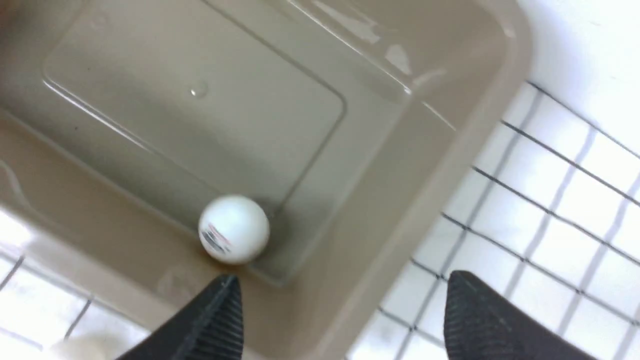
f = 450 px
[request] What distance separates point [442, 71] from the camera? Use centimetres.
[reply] 28.7 centimetres
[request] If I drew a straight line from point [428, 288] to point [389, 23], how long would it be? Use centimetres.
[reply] 17.6 centimetres
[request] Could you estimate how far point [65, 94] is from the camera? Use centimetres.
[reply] 28.3 centimetres
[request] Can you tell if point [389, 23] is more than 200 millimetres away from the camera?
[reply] Yes
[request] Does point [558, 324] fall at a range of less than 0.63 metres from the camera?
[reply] Yes
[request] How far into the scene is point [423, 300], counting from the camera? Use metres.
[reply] 0.309 metres
